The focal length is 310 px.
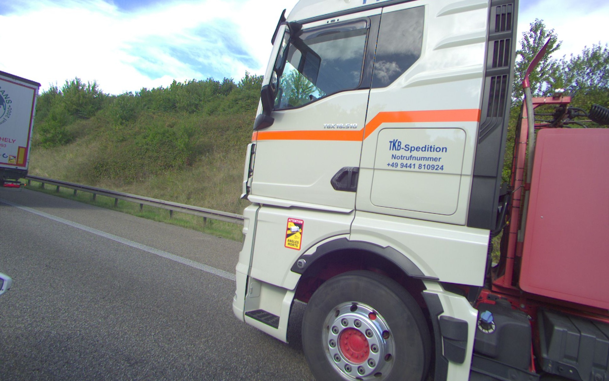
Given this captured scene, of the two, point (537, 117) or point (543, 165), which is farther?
point (537, 117)

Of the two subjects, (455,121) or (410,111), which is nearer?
(455,121)

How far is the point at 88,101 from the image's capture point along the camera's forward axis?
153 ft

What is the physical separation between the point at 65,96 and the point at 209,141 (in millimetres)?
37370

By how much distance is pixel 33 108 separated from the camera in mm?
10161

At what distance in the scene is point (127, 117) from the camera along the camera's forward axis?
3565 centimetres

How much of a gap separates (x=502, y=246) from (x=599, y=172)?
716 millimetres

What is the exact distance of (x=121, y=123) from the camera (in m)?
35.6

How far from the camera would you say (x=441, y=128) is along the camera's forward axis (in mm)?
2147

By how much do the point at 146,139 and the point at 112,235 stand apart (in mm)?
18547

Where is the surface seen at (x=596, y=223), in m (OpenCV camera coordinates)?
(1.80, 0.14, 1.94)

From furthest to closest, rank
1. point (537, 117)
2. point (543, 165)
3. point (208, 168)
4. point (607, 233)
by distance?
point (208, 168)
point (537, 117)
point (543, 165)
point (607, 233)

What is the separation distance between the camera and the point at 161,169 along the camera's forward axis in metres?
21.7

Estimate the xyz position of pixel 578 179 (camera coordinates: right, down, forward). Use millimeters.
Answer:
(1741, -118, 1997)

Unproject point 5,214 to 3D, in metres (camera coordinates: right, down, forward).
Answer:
(-8.40, 0.41, 8.75)

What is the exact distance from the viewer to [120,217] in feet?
36.6

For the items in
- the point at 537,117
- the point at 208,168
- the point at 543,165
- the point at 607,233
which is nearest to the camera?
the point at 607,233

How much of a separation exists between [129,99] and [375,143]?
40919 millimetres

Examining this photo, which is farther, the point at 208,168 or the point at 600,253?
the point at 208,168

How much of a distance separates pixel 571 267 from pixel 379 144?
1436mm

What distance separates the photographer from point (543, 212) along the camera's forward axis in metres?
2.07

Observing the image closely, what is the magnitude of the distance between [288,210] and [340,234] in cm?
56

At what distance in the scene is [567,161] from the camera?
2.03 meters
